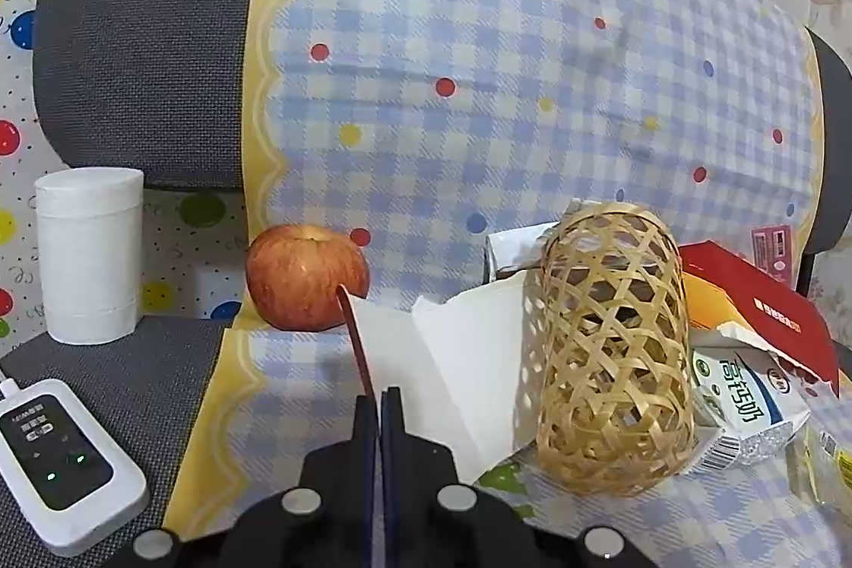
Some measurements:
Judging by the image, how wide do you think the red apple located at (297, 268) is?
It's about 0.079 m across.
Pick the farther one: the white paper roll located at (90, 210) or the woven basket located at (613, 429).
The white paper roll is further.
